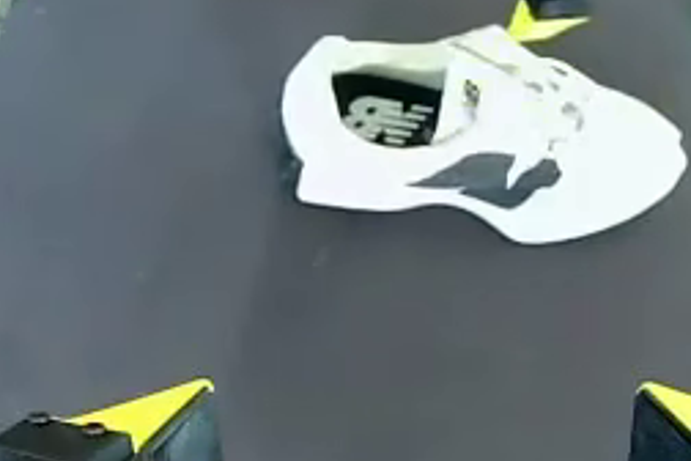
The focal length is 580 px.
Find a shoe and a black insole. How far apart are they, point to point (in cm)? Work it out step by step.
Shoe: pixel (483, 127), depth ≈ 32.8 cm
Black insole: pixel (385, 111), depth ≈ 38.3 cm
Gap across the image ≈ 6.3 cm
Depth gap = 38.3 - 32.8 = 5.5 cm
Distance = √(gap across the image² + depth gap²) = √(6.3² + 5.5²) = 8.4 cm
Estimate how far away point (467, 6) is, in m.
0.478
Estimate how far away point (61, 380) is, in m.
0.325
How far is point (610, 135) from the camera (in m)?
0.379
